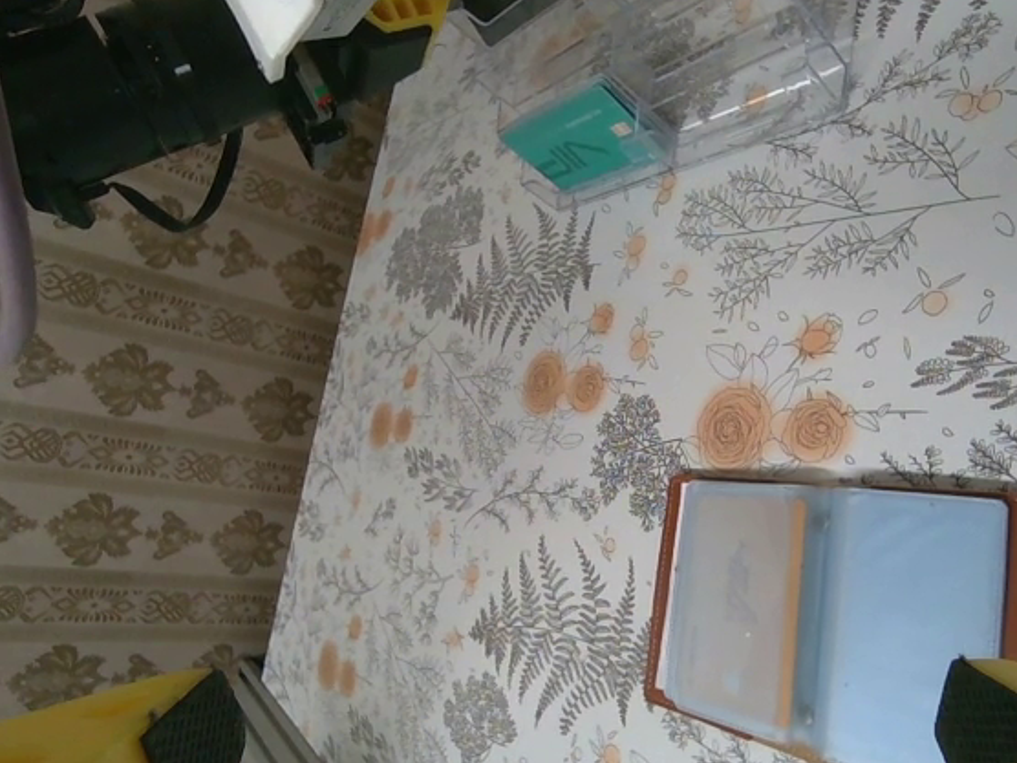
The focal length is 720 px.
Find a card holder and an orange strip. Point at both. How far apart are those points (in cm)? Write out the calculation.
Card holder: pixel (835, 621), depth ≈ 25.7 cm
Orange strip: pixel (794, 610), depth ≈ 26.9 cm
Offset across the image ≈ 1.1 cm
Depth offset = 26.9 - 25.7 = 1.2 cm
Distance = √(offset across the image² + depth offset²) = √(1.1² + 1.2²) = 1.6 cm
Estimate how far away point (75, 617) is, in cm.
64.5
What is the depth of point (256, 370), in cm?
72.5
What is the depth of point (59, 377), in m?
0.619
